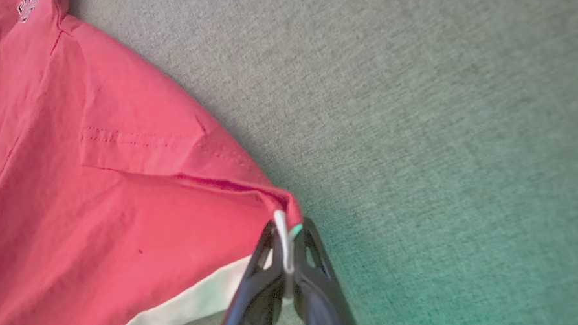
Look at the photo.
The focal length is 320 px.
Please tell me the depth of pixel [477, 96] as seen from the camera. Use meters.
roughly 0.10m
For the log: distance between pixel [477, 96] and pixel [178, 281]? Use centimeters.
roughly 13cm
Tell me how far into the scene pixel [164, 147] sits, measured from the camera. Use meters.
roughly 0.13m
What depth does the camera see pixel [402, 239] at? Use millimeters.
roughly 108mm
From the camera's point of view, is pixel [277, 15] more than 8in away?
no
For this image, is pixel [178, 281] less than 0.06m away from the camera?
no
